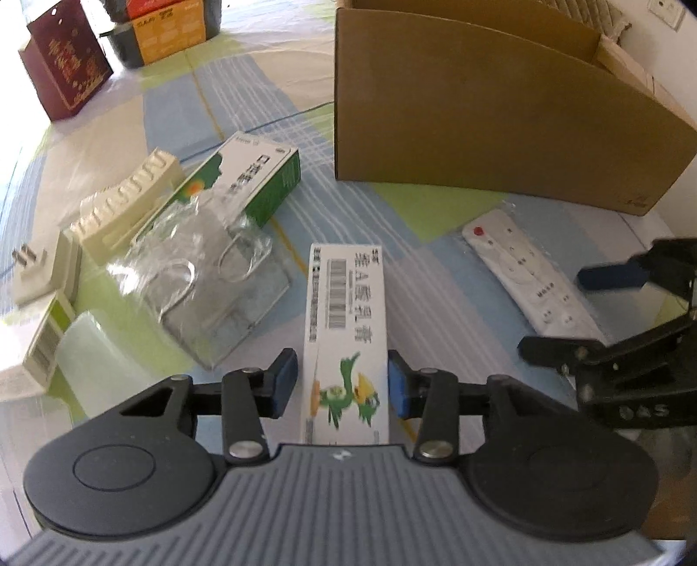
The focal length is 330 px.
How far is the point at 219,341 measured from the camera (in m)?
0.154

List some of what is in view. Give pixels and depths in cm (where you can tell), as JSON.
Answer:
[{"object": "plug adapter", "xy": [39, 274]}, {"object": "green-and-white box", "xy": [257, 173], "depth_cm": 18.9}, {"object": "dark red box", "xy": [65, 70]}, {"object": "crumpled clear plastic pack", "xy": [204, 278]}, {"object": "translucent cup", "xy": [87, 356], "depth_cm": 13.3}, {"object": "cream power strip", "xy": [126, 204], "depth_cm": 16.5}]

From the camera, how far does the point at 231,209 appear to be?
174 mm

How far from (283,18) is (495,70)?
0.439 metres

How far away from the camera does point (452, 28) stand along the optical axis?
127mm

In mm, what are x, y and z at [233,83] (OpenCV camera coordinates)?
(-118, -214, 295)

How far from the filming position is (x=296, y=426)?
15.0cm

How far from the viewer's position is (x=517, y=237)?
20.8 centimetres

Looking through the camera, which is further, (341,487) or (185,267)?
(185,267)

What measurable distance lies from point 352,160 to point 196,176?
104 millimetres

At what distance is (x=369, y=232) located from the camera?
20.5 cm

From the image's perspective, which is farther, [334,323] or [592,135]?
[592,135]

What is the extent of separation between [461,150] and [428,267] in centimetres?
8.8

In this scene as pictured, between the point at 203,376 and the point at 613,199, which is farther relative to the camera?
the point at 613,199

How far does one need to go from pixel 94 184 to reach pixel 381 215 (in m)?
0.260

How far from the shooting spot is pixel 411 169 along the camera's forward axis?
217mm

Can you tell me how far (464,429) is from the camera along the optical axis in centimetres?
14.7

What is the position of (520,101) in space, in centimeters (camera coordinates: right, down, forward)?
(11.4, -11.4, 16.3)
